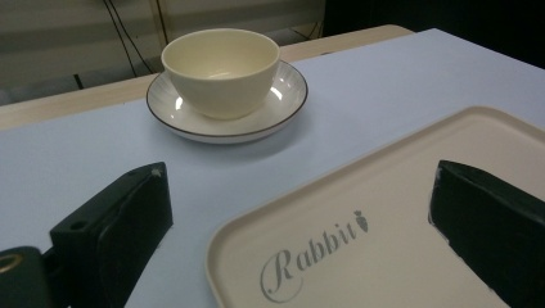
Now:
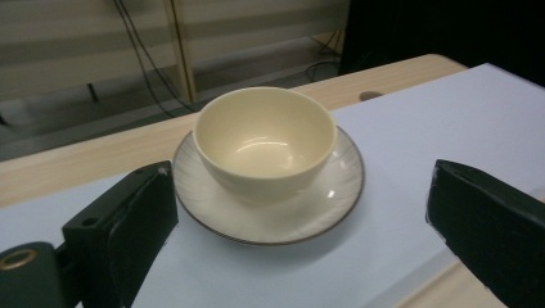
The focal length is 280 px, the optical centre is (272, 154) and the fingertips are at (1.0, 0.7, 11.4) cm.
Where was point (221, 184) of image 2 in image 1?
[188, 99]
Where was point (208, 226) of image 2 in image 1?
[178, 128]
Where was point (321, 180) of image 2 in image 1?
[273, 103]
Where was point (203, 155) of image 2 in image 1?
[170, 70]
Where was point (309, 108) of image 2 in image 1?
[261, 43]
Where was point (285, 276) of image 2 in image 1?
[244, 166]
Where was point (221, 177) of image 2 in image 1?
[187, 89]
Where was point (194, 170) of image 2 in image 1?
[167, 100]
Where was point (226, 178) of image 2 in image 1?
[191, 89]
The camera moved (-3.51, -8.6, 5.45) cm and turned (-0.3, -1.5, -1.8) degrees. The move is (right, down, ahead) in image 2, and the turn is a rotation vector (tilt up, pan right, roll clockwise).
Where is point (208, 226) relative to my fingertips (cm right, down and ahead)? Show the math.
Same point in image 1: (178, 128)
Lens distortion: small
Without the rotation = (178, 128) rotated by (0.3, 1.5, 1.8) degrees = (187, 124)
Parallax in y = 124 − 226 = -102 px
Pixels from centre = 124 − 154 = -30 px
Depth = (focal length × move down − pixels from centre × move ahead) / parallax = (280 × (-8.6) − (-30) × 5.45) / (-102) = (-2408 − (-163.5)) / (-102) = -2244.5 / (-102) = 22.0 cm
Right of the camera = (x − centre x) × depth / focal length = (208 − 272) × 22.0 / 280 = -5.0 cm
Down from the camera = (y − centre y) × depth / focal length = (226 − 154) × 22.0 / 280 = 5.7 cm
From the fingertips = (right, down, depth) − fingertips = (-5.0, 5.7, 22.0) − (1.0, 0.7, 11.4) = (-6.0, 5.0, 10.6) cm
Between the fingers? no
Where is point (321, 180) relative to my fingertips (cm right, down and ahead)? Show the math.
Same point in image 1: (273, 103)
Lens distortion: small
Without the rotation = (273, 103) rotated by (0.3, 1.5, 1.8) degrees = (282, 102)
Parallax in y = 102 − 180 = -78 px
Pixels from centre = 102 − 154 = -52 px
Depth = (focal length × move down − pixels from centre × move ahead) / parallax = (280 × (-8.6) − (-52) × 5.45) / (-78) = (-2408 − (-283.4)) / (-78) = -2124.6 / (-78) = 27.2 cm
Right of the camera = (x − centre x) × depth / focal length = (321 − 272) × 27.2 / 280 = 4.8 cm
Down from the camera = (y − centre y) × depth / focal length = (180 − 154) × 27.2 / 280 = 2.5 cm
From the fingertips = (right, down, depth) − fingertips = (4.8, 2.5, 27.2) − (1.0, 0.7, 11.4) = (3.8, 1.8, 15.8) cm
Between the fingers? no
